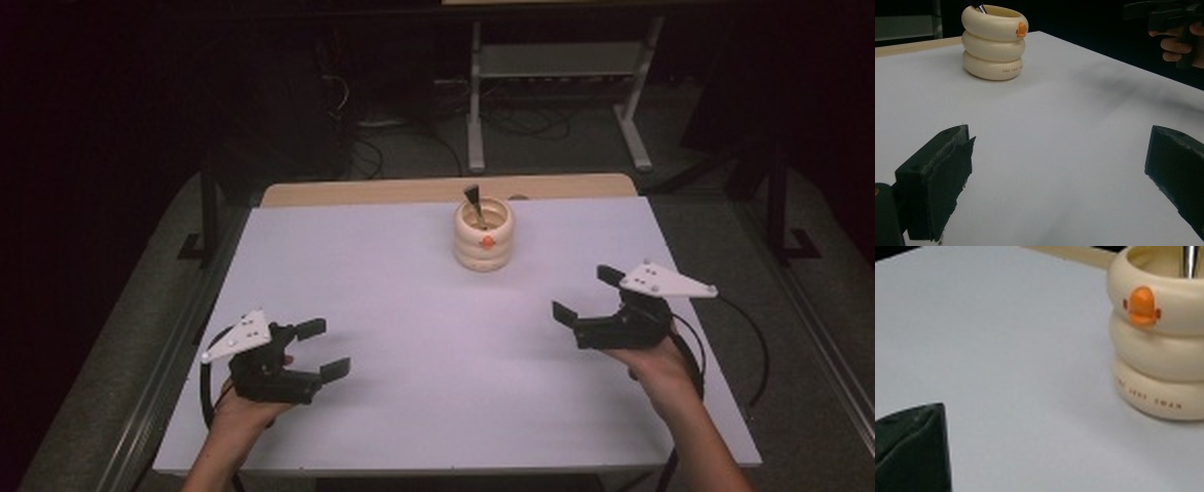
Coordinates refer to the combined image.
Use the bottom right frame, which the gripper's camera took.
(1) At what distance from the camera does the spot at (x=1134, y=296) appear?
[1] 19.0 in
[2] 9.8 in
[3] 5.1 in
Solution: [2] 9.8 in
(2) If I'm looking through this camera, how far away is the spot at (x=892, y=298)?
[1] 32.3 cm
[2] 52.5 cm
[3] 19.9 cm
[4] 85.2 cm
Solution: [2] 52.5 cm
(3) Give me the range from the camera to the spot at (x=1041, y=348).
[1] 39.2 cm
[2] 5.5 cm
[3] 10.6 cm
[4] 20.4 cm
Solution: [1] 39.2 cm
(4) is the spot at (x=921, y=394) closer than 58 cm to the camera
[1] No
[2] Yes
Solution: [2] Yes
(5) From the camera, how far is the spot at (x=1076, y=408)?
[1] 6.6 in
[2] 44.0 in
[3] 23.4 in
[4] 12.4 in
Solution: [4] 12.4 in
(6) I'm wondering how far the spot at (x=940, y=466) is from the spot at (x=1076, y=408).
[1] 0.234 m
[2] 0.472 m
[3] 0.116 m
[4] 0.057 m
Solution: [1] 0.234 m
